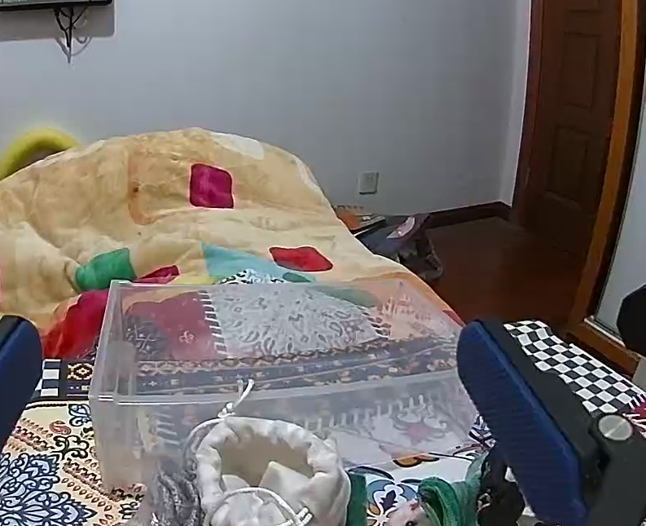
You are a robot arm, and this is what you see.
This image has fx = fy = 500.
Let me know the depth of point column 65, row 395. -> 1.1 feet
Does point column 355, row 174 or point column 620, row 108 sit farther from the camera? -> point column 355, row 174
Depth-wise, which is further back, point column 186, row 86 or point column 432, row 129? -> point column 432, row 129
Does point column 591, row 455 fall at a range of less than 0.1 feet from the camera? True or false? -> false
So how far away from us is point column 538, row 301 in this picture? -> 5.8 feet
